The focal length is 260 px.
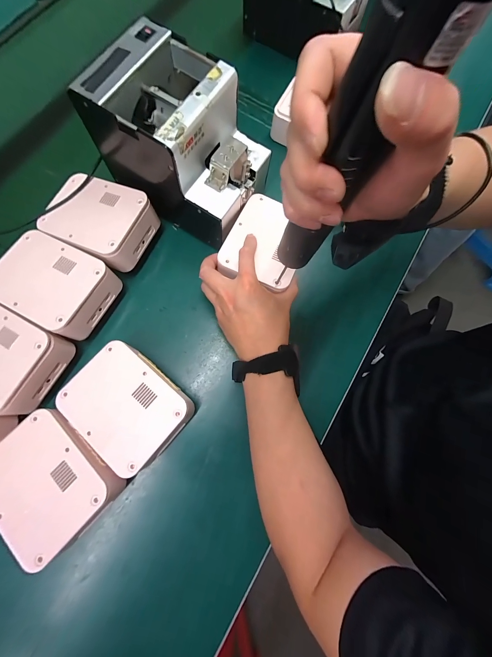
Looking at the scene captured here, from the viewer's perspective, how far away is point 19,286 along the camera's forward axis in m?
0.300

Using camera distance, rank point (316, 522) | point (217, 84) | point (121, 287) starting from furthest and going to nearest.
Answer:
point (121, 287), point (217, 84), point (316, 522)

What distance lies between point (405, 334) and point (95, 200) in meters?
0.542

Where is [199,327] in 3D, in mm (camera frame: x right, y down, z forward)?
(-65, -1, 358)

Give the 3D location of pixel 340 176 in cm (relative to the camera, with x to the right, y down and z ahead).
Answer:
(5.4, -8.6, 14.5)

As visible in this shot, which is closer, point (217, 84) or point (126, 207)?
point (217, 84)

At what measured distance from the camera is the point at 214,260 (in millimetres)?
327

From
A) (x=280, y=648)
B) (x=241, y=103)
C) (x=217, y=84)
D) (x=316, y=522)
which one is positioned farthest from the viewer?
(x=280, y=648)

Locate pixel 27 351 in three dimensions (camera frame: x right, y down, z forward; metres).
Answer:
(-0.237, 0.025, 0.278)

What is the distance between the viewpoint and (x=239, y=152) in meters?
0.300

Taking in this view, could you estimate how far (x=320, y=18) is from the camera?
0.409 metres

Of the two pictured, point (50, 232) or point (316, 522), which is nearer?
point (316, 522)

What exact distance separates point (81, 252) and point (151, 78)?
22.0cm

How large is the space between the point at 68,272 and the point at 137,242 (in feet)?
0.293

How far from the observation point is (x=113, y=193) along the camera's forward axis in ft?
1.086

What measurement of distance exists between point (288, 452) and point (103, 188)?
1.294 ft

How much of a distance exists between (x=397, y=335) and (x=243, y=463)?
14.15 inches

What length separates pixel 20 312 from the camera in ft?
0.953

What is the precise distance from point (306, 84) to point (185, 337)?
0.288 metres

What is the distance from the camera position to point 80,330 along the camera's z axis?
30.8 cm

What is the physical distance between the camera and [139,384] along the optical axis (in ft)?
0.941

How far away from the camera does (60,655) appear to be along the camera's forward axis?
1.412 feet

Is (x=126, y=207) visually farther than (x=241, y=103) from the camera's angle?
No
